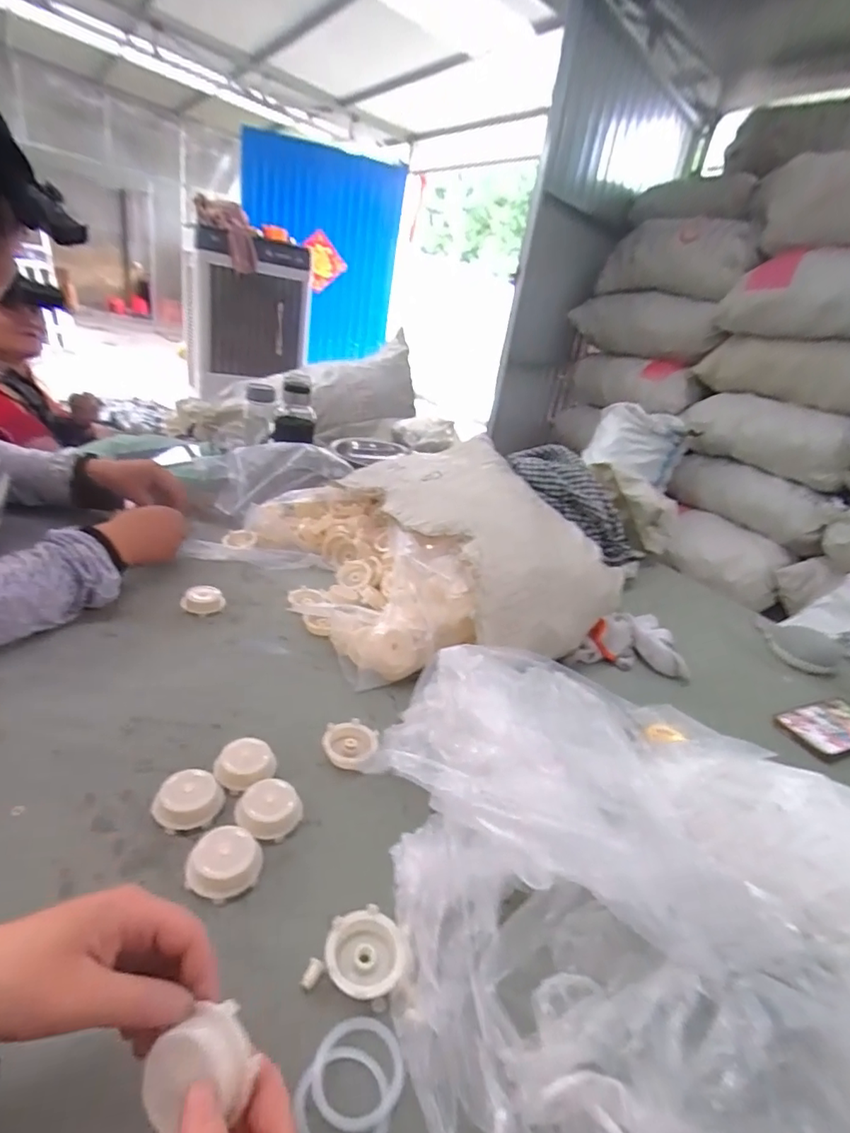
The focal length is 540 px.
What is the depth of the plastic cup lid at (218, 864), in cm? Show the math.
Edges: (185, 864), (263, 864)
Physical size ≈ 6.0 cm
Size in the image = 263 - 185 = 78 px
Depth = focal length * physical size / size in the image = 540 * 6.0 / 78 = 41.5 cm
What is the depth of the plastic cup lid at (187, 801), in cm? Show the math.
Edges: (152, 800), (225, 800)
Physical size ≈ 6.2 cm
Size in the image = 225 - 152 = 73 px
Depth = focal length * physical size / size in the image = 540 * 6.2 / 73 = 45.9 cm
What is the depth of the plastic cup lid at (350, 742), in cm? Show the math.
Edges: (321, 745), (379, 745)
Physical size ≈ 5.8 cm
Size in the image = 379 - 321 = 58 px
Depth = focal length * physical size / size in the image = 540 * 5.8 / 58 = 54.0 cm
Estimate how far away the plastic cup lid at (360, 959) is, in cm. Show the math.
Edges: (370, 905), (370, 1002)
Physical size ≈ 6.8 cm
Size in the image = 1002 - 905 = 97 px
Depth = focal length * physical size / size in the image = 540 * 6.8 / 97 = 37.9 cm
